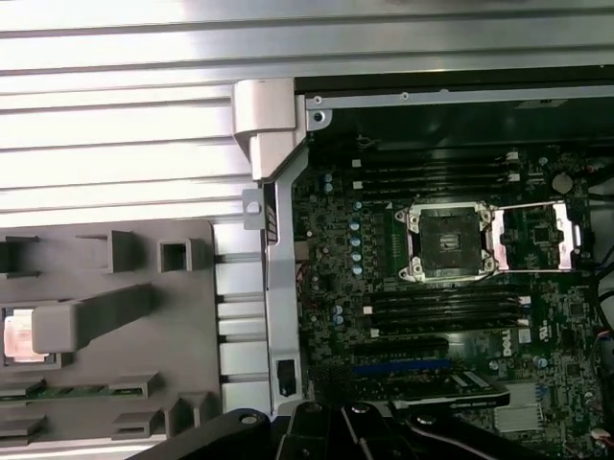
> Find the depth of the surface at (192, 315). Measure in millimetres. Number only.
373
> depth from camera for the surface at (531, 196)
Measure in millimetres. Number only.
369
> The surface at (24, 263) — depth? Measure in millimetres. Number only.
370
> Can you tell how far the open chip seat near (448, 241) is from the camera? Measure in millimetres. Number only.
363
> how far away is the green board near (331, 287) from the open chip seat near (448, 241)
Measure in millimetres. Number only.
120
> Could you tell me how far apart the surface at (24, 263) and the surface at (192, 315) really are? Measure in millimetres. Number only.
173
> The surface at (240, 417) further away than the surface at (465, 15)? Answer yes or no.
No
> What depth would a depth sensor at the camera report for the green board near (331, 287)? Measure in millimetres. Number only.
360
